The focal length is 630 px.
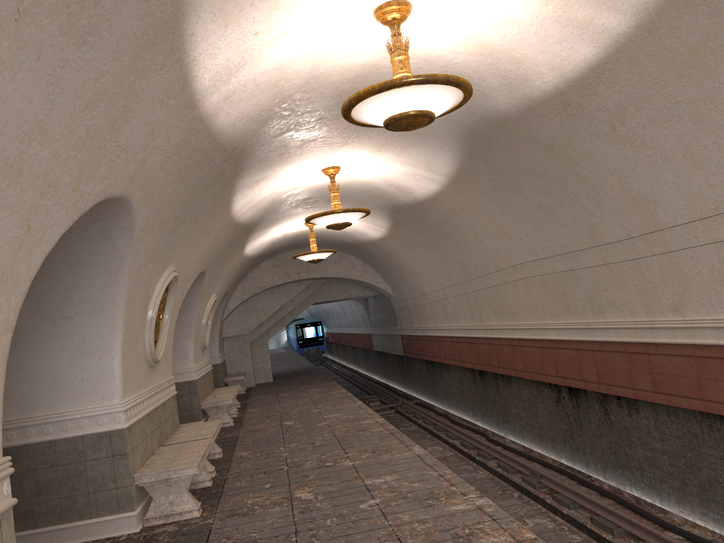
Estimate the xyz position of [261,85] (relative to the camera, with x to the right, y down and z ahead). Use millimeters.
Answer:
(-859, -1589, 5348)

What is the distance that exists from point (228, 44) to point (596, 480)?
747cm

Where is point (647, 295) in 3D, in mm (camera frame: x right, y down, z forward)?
(3114, 258, 6827)

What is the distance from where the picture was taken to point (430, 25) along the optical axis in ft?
16.9

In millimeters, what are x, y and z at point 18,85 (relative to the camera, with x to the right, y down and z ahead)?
(-1464, -792, 2674)

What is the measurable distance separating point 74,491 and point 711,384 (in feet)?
20.2

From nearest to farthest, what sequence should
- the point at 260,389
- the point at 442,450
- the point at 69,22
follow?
the point at 69,22
the point at 442,450
the point at 260,389

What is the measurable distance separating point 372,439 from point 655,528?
11.9 feet

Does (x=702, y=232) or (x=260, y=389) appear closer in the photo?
(x=702, y=232)

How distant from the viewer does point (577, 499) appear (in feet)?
25.6

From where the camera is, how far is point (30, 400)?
19.3ft

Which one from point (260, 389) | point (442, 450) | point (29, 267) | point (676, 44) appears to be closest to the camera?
point (29, 267)

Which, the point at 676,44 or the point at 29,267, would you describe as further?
the point at 676,44

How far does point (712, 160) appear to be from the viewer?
17.0 ft

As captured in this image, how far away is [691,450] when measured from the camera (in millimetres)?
6641

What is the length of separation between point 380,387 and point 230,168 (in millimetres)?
17799

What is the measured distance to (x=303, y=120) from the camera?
6.93 meters

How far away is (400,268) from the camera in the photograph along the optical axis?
1647cm

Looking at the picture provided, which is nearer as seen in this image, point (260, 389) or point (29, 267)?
point (29, 267)

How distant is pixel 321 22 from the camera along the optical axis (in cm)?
474

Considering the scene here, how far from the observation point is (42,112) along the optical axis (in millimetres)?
2972

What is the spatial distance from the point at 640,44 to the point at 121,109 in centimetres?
374

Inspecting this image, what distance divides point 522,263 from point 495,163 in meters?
2.15
